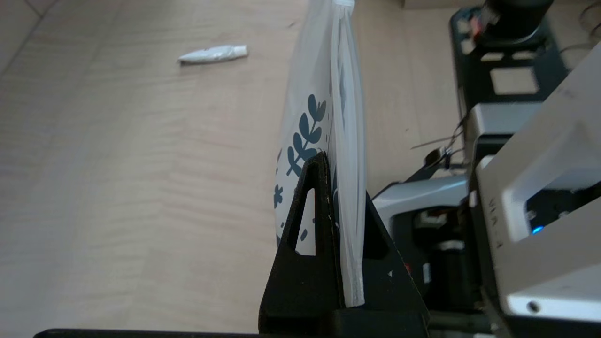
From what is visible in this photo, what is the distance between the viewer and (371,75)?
127.4 cm

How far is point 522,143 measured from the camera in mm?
308

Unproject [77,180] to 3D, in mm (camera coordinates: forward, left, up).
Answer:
(268, 198, -5)

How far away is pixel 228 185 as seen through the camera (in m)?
0.254

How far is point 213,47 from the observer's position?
0.314 meters

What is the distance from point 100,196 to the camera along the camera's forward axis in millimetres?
258

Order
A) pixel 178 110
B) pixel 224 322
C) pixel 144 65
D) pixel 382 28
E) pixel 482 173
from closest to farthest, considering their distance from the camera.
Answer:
pixel 224 322 → pixel 178 110 → pixel 144 65 → pixel 482 173 → pixel 382 28

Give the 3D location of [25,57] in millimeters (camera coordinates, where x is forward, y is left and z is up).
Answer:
(350, 320, 136)

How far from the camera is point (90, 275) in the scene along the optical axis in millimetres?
228

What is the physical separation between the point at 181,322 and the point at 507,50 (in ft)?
1.897

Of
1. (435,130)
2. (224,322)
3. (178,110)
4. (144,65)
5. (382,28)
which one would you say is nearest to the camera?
(224,322)

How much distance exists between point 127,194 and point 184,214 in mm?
57

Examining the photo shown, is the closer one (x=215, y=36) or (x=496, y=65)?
(x=215, y=36)

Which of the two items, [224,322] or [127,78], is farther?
[127,78]

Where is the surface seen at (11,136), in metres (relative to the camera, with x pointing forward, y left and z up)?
(0.298, 0.285, 0.038)

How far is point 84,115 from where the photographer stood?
0.302 metres

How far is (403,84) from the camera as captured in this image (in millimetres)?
1251

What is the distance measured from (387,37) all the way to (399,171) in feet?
2.234

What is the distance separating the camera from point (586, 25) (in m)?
1.299

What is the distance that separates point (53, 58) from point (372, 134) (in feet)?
3.199

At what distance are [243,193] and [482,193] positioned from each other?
322 mm

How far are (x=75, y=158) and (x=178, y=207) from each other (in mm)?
120

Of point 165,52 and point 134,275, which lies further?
point 165,52
